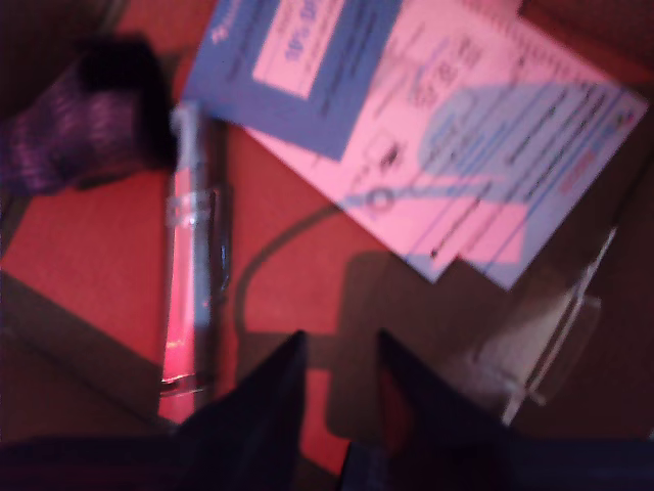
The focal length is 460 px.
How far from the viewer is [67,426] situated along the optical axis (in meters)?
0.157

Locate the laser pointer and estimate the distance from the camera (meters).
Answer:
(191,297), 0.165 meters

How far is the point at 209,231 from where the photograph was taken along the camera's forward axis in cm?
16.8

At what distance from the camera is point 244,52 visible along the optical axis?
17.3cm

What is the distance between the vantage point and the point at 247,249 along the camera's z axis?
0.174 m

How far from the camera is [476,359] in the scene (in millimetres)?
164

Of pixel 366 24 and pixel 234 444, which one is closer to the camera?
pixel 234 444

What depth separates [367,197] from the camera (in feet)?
0.557

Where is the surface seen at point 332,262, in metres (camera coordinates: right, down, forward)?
(0.000, 0.006, 0.171)

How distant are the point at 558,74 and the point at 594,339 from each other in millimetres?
93

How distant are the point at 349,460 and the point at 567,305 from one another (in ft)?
0.307

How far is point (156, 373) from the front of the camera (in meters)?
0.176

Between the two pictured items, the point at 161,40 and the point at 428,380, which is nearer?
the point at 428,380

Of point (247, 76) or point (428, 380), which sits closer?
point (428, 380)

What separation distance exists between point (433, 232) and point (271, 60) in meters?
0.087

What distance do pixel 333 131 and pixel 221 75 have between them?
0.047 m

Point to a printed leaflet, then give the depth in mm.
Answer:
(429, 123), 168 mm

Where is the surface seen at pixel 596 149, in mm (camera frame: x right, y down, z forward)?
(92, -33, 163)

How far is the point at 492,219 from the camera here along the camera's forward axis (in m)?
0.166
